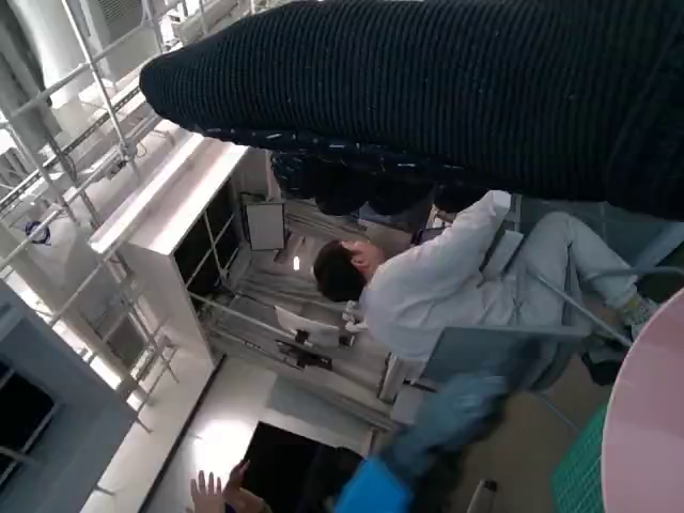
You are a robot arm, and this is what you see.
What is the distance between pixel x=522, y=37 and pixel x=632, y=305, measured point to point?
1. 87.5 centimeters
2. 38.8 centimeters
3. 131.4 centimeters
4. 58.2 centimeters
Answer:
3.
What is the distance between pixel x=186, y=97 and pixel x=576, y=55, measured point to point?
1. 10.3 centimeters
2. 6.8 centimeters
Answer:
2.
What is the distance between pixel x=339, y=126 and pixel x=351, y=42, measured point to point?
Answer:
1.4 centimeters
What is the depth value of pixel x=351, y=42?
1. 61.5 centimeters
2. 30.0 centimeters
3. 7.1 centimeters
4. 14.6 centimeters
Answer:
3.
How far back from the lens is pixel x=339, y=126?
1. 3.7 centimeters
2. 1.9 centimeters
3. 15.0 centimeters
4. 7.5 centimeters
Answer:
4.
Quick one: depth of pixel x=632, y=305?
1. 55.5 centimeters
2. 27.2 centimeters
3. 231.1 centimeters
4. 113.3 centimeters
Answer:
4.
